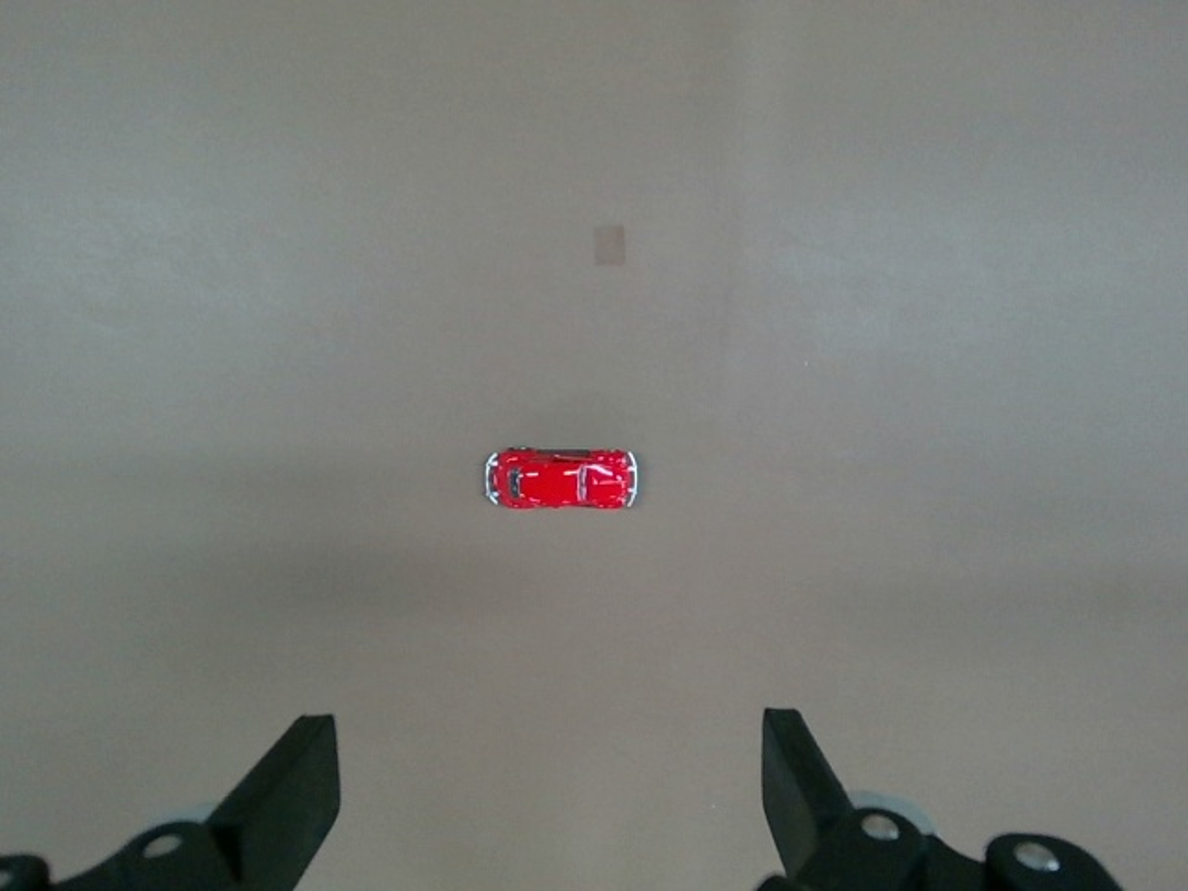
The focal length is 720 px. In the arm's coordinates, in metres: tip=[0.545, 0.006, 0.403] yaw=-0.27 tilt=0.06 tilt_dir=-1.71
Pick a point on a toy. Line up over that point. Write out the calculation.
Toy: at (561, 477)
Spot straight below the gripper: (582, 462)
Gap right in the picture ≈ -0.016 m
Gap up in the picture ≈ -0.010 m
Picture right, in the arm's axes = (cos(yaw), sin(yaw)) = (cos(-0.27), sin(-0.27)) = (0.964, -0.267)
Picture up, in the arm's axes = (-sin(yaw), cos(yaw)) = (0.267, 0.964)
Move = gap right · picture right + gap up · picture up = -0.016 · (0.964, -0.267) + (-0.010) · (0.267, 0.964) = (-0.018, -0.005) m
Target = tip + move = (0.545, 0.006) + (-0.018, -0.005) = (0.527, 0.001) m
Length of the move = √((-0.018)² + (-0.005)²) = 0.019 m
Already lined up (within 0.02 m)? 0.019 < 0.02, so yes
